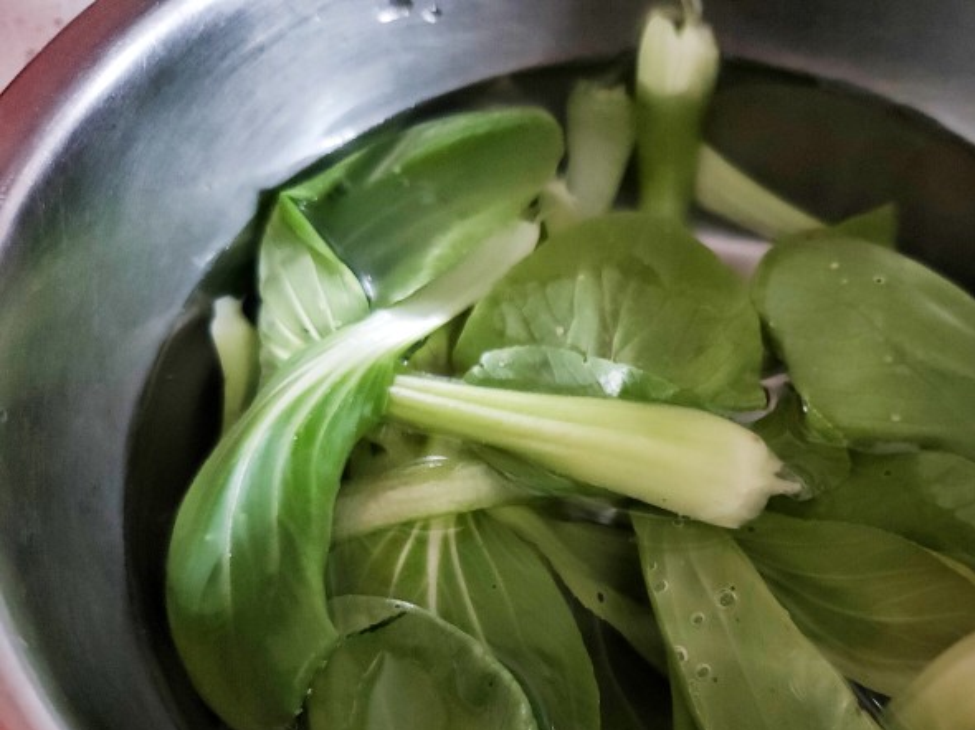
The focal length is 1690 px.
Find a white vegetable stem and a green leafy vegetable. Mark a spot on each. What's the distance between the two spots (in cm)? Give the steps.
White vegetable stem: at (608, 445), depth ≈ 37.3 cm
Green leafy vegetable: at (290, 507), depth ≈ 36.6 cm
Difference across the image ≈ 7.0 cm
Depth difference = 37.3 - 36.6 = 0.7 cm
Total distance = sqrt(difference across the image^2 + depth difference^2) = sqrt(7.0^2 + 0.7^2) = 7.0 cm
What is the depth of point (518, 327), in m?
0.40
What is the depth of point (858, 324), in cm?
39.8
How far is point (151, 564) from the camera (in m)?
0.38
